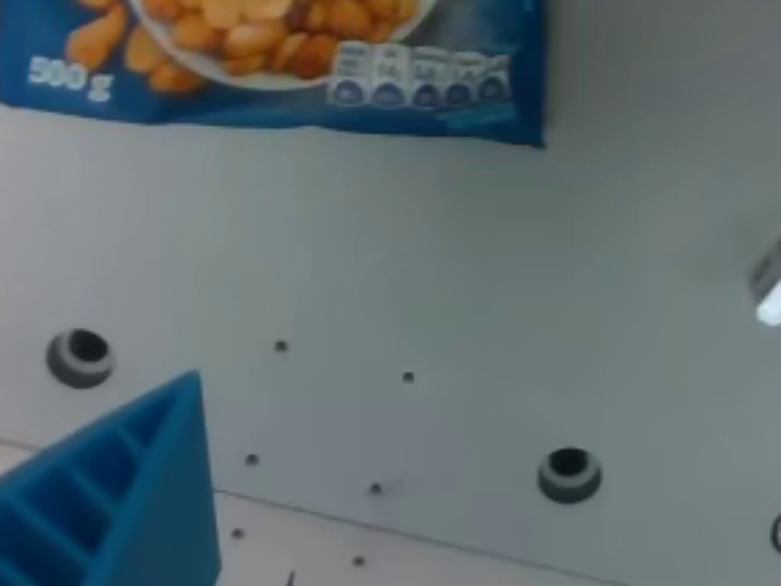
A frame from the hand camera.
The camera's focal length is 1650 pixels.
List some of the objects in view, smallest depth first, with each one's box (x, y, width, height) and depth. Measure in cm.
1. black rubber grommet: [47, 329, 68, 60], 46.3 cm
2. black rubber grommet: [537, 446, 66, 61], 47.8 cm

